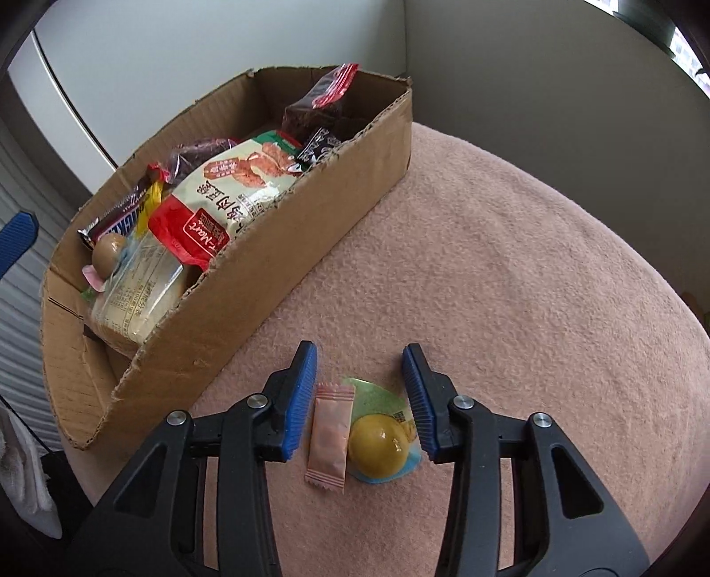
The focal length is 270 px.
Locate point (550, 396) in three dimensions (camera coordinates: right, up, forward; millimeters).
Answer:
(97, -57, 101)

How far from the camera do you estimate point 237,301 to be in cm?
9.9

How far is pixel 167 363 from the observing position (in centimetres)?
7.9

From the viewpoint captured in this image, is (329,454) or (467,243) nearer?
(329,454)

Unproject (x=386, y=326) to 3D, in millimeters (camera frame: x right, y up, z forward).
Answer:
(15, -22, 128)

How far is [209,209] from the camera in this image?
10.7 cm

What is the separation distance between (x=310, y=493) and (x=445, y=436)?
0.075 meters

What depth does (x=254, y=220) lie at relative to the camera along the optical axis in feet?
0.268

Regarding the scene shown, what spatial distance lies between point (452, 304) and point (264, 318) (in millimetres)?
93

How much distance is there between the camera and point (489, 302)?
0.127 metres

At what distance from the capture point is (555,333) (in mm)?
114

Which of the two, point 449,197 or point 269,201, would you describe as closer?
point 269,201

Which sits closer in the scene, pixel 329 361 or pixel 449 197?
pixel 329 361

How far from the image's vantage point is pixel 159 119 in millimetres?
209

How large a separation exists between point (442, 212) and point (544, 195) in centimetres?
8.4

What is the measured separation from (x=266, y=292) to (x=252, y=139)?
0.092 m

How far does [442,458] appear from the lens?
2.48 inches
